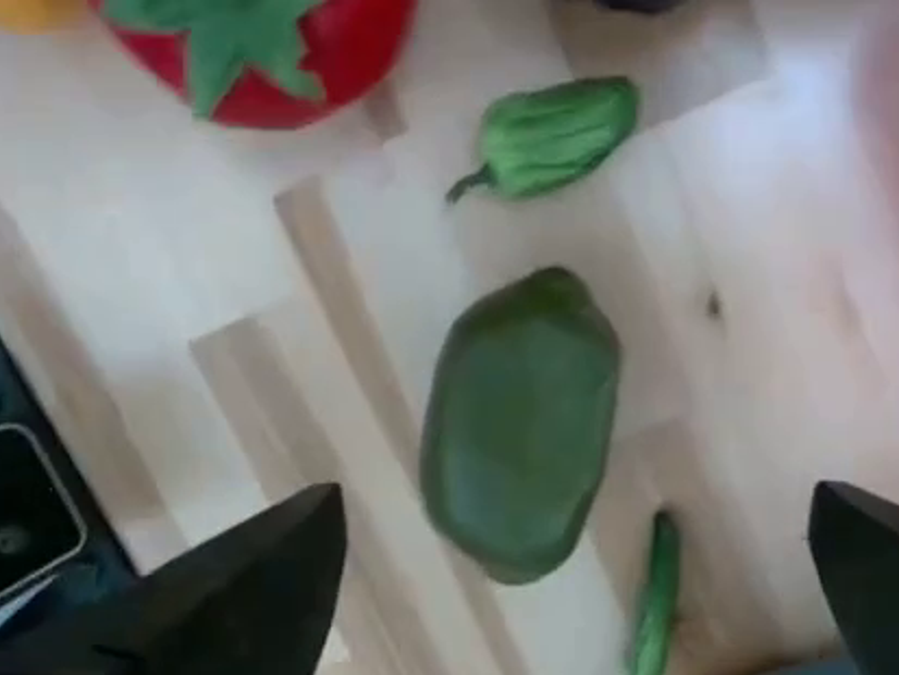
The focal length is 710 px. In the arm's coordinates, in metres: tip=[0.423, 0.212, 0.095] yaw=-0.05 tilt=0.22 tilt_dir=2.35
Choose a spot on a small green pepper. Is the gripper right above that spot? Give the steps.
Small green pepper: at (556, 129)
Spot straight below the gripper: (600, 434)
Offset right in the image ≈ -0.013 m
Offset up in the image ≈ 0.067 m
Image right, in the arm's axes = (cos(yaw), sin(yaw)) = (cos(-0.05), sin(-0.05)) = (0.999, -0.050)
Image up, in the arm's axes = (-sin(yaw), cos(yaw)) = (0.050, 0.999)
Move = offset right × image right + offset up × image up = -0.013 × (0.999, -0.050) + 0.067 × (0.050, 0.999) = (-0.010, 0.068) m
Target = tip + move = (0.423, 0.212) + (-0.010, 0.068) = (0.413, 0.280) m
Length of the move = √((-0.010)² + 0.068²) = 0.069 m
Lined up (within 0.02 m)? 0.069 ≥ 0.02, so no
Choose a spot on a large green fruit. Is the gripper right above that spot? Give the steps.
Large green fruit: at (521, 406)
Spot straight below the gripper: (600, 434)
Offset right in the image ≈ -0.018 m
Offset up in the image ≈ 0.006 m
Image right, in the arm's axes = (cos(yaw), sin(yaw)) = (cos(-0.05), sin(-0.05)) = (0.999, -0.050)
Image up, in the arm's axes = (-sin(yaw), cos(yaw)) = (0.050, 0.999)
Move = offset right × image right + offset up × image up = -0.018 × (0.999, -0.050) + 0.006 × (0.050, 0.999) = (-0.018, 0.007) m
Target = tip + move = (0.423, 0.212) + (-0.018, 0.007) = (0.405, 0.219) m
Length of the move = √((-0.018)² + 0.007²) = 0.019 m
Lined up (within 0.02 m)? 0.019 < 0.02, so yes
